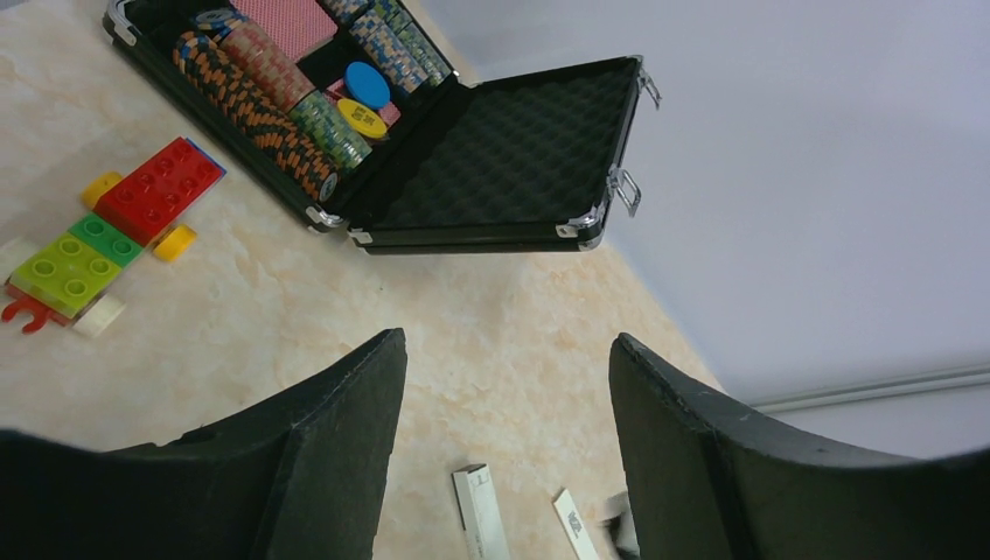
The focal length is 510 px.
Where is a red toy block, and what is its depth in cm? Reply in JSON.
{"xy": [143, 204], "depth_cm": 28.1}
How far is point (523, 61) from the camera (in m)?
0.694
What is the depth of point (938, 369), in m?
0.875
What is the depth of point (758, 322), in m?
0.916
